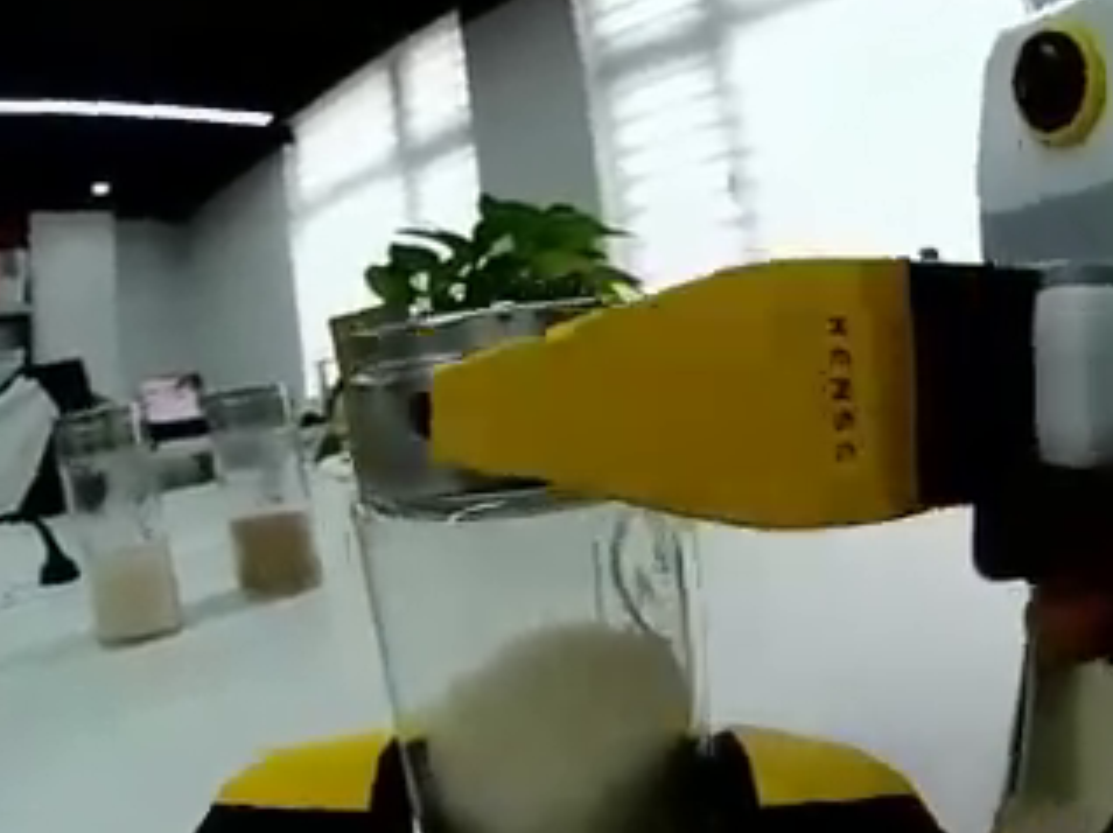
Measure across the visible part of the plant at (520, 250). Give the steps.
Actual span ~ 32.1 cm
Opposite edges: (378, 263), (605, 243)
Span in the image = sqrt((605 - 378)**2 + (263 - 243)**2) = 228 px
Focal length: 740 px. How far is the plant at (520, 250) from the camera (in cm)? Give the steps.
Distance = focal length * actual span / span in the image = 740 * 32.1 / 228 = 104.2 cm
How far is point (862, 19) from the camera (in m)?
2.056
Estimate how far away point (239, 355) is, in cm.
470.6
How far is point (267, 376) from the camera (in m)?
4.507
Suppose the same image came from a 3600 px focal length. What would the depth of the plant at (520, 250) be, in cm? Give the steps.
Distance = focal length * actual span / span in the image = 3600 * 32.1 / 228 = 506.8 cm
